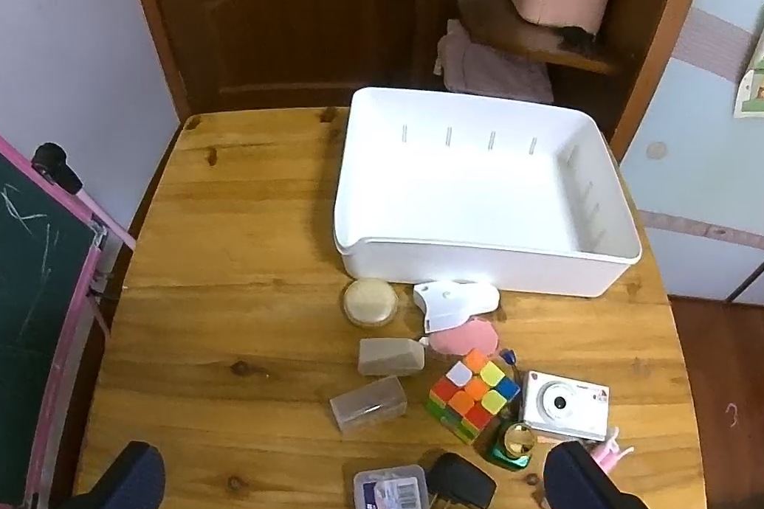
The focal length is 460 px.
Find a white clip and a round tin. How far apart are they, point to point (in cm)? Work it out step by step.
White clip: at (452, 303), depth ≈ 43.2 cm
Round tin: at (369, 301), depth ≈ 45.3 cm
Difference across the image ≈ 8.0 cm
Depth difference = 45.3 - 43.2 = 2.1 cm
Distance = sqrt(difference across the image^2 + depth difference^2) = sqrt(8.0^2 + 2.1^2) = 8.3 cm
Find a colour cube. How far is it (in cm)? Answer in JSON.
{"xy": [472, 395], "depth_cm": 36.1}
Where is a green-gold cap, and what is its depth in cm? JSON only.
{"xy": [517, 445], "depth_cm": 35.4}
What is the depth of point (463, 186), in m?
0.54
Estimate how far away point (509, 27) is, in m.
0.69
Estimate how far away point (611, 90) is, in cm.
68.8
